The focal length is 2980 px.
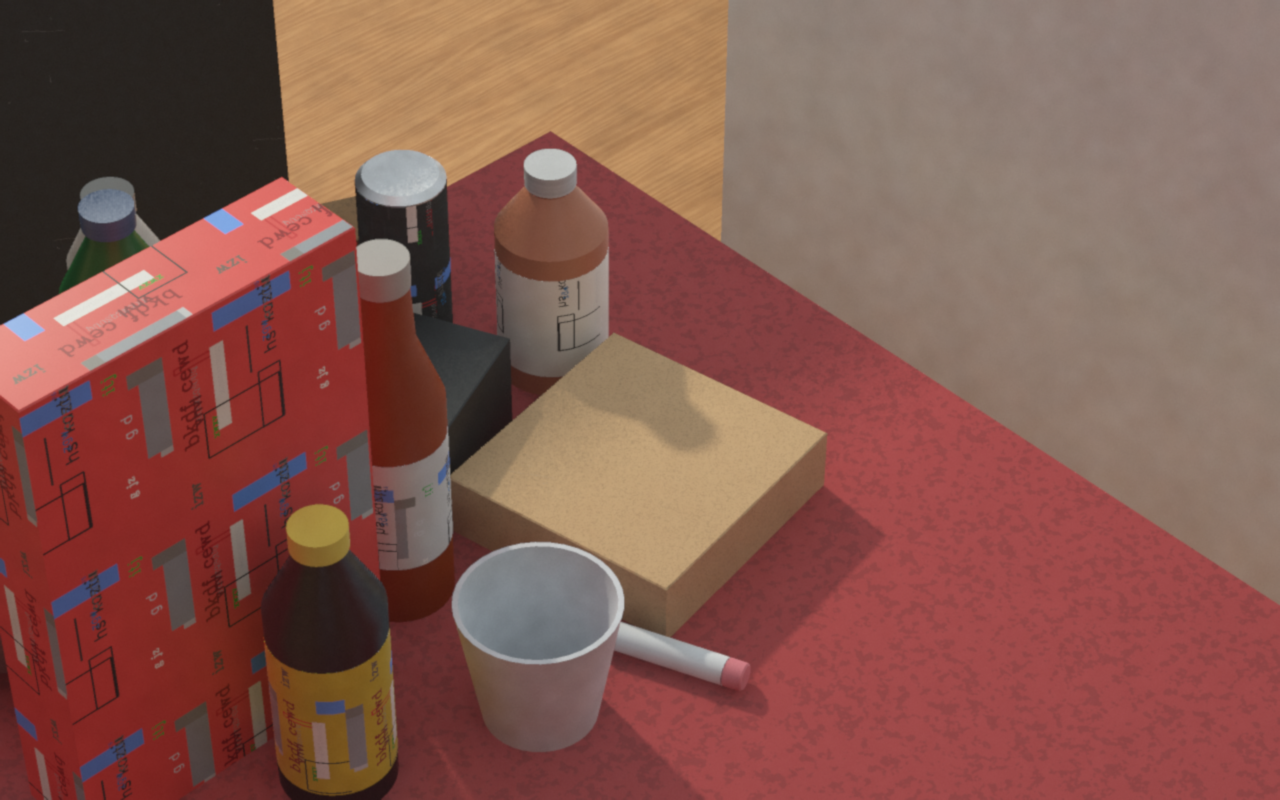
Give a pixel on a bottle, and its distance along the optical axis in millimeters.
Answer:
(550, 273), 1717 millimeters

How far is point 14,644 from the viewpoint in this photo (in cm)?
145.4

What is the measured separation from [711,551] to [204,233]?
36.5 centimetres

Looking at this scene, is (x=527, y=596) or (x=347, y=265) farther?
(x=527, y=596)

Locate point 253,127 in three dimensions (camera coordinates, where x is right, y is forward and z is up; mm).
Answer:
(-292, 2253, 206)

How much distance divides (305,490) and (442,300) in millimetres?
301

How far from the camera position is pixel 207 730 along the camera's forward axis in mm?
1526

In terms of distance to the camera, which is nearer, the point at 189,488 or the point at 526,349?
the point at 189,488

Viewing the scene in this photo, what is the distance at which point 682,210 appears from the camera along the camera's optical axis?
2.96 metres

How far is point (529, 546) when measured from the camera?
1.57 metres

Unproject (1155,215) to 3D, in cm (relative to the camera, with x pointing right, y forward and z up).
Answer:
(31.9, 184.4, 11.4)

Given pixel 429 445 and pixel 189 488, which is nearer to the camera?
pixel 189 488

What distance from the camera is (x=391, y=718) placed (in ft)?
4.98

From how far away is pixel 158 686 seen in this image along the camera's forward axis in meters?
1.48

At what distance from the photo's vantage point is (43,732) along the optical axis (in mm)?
1482

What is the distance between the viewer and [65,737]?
1462 millimetres

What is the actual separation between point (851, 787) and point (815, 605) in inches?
5.26

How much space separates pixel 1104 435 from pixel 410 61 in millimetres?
1349
